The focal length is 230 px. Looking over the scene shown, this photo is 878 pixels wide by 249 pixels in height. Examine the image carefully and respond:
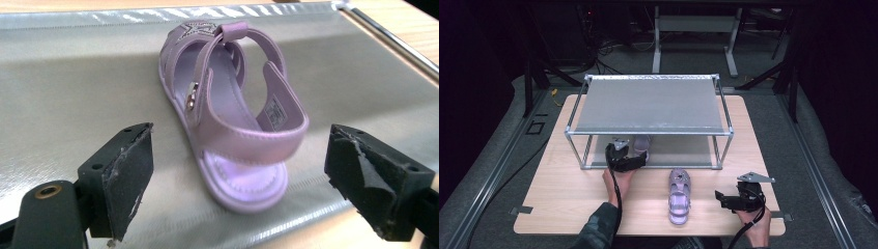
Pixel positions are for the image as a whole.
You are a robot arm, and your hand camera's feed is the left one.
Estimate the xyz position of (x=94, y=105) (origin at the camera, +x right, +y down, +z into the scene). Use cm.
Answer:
(-9.8, -1.5, 17.5)

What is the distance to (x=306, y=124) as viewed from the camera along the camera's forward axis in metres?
0.098

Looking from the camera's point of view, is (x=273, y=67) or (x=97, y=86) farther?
(x=97, y=86)

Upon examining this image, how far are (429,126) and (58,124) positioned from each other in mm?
312

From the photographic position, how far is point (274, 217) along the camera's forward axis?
0.133m

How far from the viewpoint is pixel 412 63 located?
27.2 centimetres

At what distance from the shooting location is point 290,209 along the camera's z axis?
13.6cm

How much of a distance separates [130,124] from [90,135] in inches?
1.08

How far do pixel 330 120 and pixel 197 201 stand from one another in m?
0.135

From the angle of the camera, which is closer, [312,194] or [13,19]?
[312,194]

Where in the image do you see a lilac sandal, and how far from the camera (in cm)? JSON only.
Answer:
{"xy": [233, 115], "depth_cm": 16.9}

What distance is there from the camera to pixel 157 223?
128 millimetres

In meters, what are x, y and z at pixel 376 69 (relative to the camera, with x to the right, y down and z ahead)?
(0.177, -0.062, 0.252)

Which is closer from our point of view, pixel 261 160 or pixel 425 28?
pixel 261 160

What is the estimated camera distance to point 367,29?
0.314m

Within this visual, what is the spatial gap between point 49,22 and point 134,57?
0.105 metres

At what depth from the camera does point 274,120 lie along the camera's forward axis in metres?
0.142

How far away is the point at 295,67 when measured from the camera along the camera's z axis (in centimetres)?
23.7
